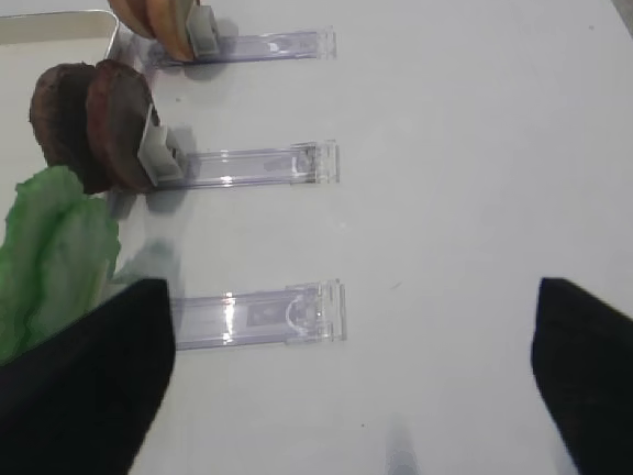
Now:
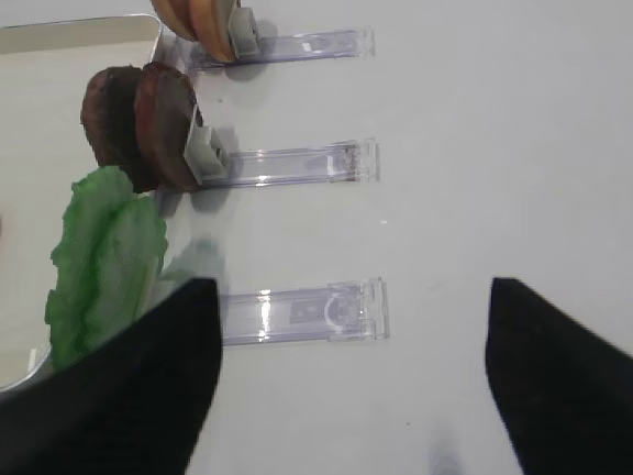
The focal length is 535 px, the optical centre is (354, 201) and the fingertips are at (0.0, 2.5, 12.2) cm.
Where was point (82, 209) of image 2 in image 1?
[27, 211]
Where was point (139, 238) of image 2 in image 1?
[88, 240]
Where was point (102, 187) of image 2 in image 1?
[49, 188]
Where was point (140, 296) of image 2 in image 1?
[89, 301]
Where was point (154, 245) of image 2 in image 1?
[105, 248]
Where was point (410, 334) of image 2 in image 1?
[367, 336]
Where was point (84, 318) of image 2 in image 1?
[27, 322]
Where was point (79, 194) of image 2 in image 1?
[24, 195]
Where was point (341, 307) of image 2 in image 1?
[298, 309]
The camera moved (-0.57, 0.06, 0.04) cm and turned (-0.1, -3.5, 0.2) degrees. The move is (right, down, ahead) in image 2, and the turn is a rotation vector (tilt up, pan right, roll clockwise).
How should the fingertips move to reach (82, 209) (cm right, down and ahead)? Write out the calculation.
In image 1: (27, 211)
Lens distortion: small, but the point shifts too little to triangulate reliably
Depth: about 25.8 cm
Right of the camera = (x - centre x) * depth / focal length = (82 - 354) * 25.8 / 535 = -13.1 cm
Down from the camera = (y - centre y) * depth / focal length = (209 - 201) * 25.8 / 535 = 0.4 cm
From the fingertips = (right, down, depth) - fingertips = (-13.1, 0.4, 25.8) - (0.0, 2.5, 12.2) = (-13.1, -2.1, 13.6) cm
If I closed now, would that point be between the fingertips? no
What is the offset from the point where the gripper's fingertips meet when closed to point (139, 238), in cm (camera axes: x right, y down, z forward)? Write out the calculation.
In image 1: (88, 240)
Lens distortion: small, but the point shifts too little to triangulate reliably
Depth: about 30.5 cm
Right of the camera = (x - centre x) * depth / focal length = (139 - 354) * 30.5 / 535 = -12.3 cm
Down from the camera = (y - centre y) * depth / focal length = (238 - 201) * 30.5 / 535 = 2.1 cm
From the fingertips = (right, down, depth) - fingertips = (-12.3, 2.1, 30.5) - (0.0, 2.5, 12.2) = (-12.3, -0.4, 18.3) cm
If I closed now, would that point be between the fingertips? no
